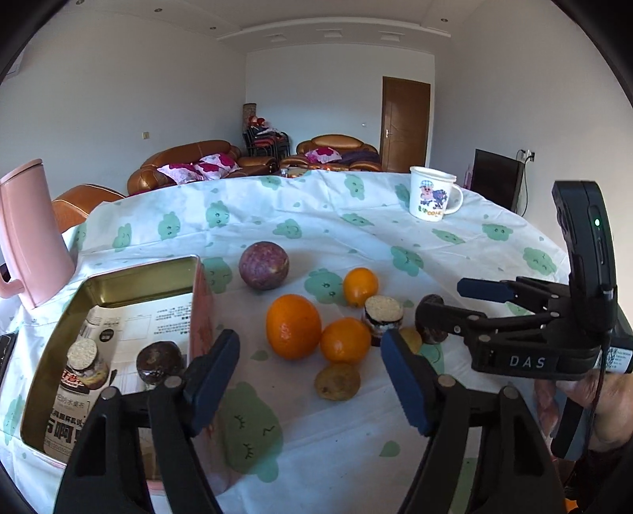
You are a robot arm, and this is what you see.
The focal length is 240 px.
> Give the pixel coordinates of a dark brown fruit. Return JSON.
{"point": [160, 362]}
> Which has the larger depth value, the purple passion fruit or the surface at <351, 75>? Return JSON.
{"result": "surface at <351, 75>"}
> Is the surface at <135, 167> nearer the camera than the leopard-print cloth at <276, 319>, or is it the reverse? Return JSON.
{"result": null}
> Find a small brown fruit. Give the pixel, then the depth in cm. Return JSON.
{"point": [337, 382], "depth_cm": 13.9}
